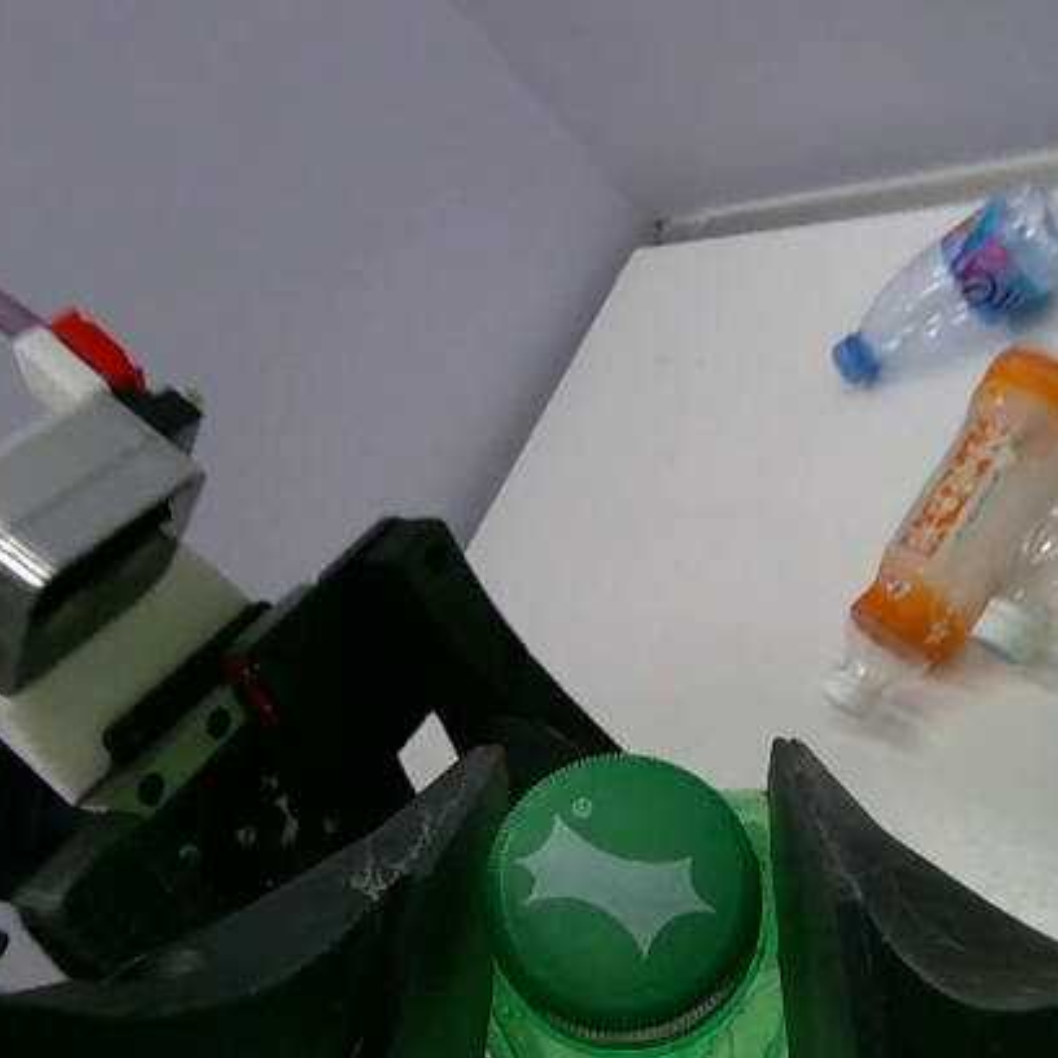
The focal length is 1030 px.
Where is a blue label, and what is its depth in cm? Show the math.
Pixel: (989, 273)
Opposite edges: (957, 227), (1019, 310)
Size in pixels = sqrt((1019 - 957)^2 + (310 - 227)^2) = 104 px
Physical size: about 6.1 cm
Depth = focal length * physical size / size in pixels = 1030 * 6.1 / 104 = 60.4 cm
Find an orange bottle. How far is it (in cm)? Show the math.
Pixel: (989, 493)
Opposite edges: (910, 510), (1009, 567)
Size in pixels = sqrt((1009 - 910)^2 + (567 - 510)^2) = 114 px
Physical size: about 5.8 cm
Depth = focal length * physical size / size in pixels = 1030 * 5.8 / 114 = 52.4 cm
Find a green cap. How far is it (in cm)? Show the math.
Pixel: (626, 869)
Opposite edges: (626, 755), (626, 1046)
Size in pixels = 1046 - 755 = 291 px
Physical size: about 3.3 cm
Depth = focal length * physical size / size in pixels = 1030 * 3.3 / 291 = 11.7 cm
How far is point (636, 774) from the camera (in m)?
0.123
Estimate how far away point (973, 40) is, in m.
0.652
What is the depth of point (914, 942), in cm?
7.7
